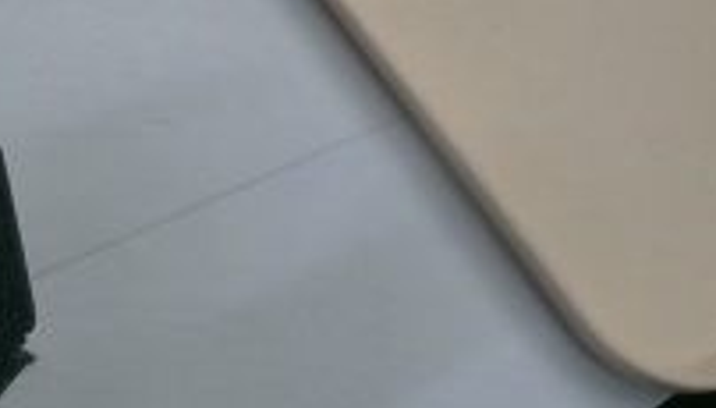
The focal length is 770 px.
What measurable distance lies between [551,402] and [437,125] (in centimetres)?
8.3

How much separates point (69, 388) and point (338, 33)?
13.4 centimetres

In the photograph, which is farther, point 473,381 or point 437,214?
point 437,214

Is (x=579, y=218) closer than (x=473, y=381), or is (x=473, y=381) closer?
(x=473, y=381)

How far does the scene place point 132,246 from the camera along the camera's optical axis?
7.62 inches

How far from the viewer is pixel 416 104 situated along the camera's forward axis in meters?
0.228

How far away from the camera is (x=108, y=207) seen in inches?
7.78

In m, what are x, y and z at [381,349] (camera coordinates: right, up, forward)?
(0.006, -0.037, 0.193)

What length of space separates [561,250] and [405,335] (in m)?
0.054

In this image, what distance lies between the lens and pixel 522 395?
0.194 metres

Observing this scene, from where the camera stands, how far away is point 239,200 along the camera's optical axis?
207 millimetres

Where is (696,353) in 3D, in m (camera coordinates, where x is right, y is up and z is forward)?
(0.093, -0.041, 0.208)

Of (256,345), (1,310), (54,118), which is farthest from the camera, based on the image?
(54,118)

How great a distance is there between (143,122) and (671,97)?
0.550ft

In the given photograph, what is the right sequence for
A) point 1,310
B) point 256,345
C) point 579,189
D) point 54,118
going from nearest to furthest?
point 1,310 → point 256,345 → point 54,118 → point 579,189

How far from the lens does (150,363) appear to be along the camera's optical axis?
0.587 feet

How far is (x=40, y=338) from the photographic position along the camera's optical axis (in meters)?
0.177

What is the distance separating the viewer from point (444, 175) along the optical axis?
0.225m

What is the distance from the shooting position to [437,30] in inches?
9.83

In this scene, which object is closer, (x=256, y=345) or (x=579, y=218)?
(x=256, y=345)

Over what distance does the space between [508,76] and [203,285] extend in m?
0.118

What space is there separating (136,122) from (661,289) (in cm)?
15.4

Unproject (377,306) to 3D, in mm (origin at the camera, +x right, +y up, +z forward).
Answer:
(5, -27, 199)
